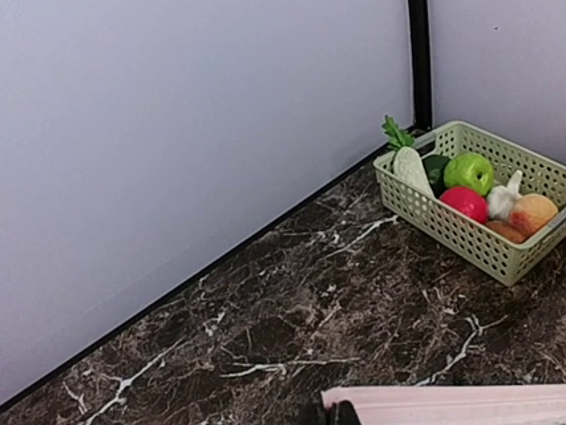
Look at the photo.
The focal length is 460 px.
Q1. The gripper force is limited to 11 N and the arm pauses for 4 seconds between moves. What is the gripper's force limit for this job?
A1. The gripper force is limited to 11 N.

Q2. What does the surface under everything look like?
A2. Dark marble with pale veins

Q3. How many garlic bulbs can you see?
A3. One

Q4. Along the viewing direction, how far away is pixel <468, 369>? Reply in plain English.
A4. Close to 471 mm.

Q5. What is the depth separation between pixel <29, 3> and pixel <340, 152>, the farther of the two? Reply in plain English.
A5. 432 mm farther.

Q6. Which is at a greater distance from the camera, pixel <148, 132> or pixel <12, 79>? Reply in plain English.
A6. Pixel <148, 132> is deeper.

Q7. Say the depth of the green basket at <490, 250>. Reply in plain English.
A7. Its depth is about 546 mm.

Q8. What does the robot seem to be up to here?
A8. It isn't holding anything visible, but it may be about to move produce into or out of the basket.

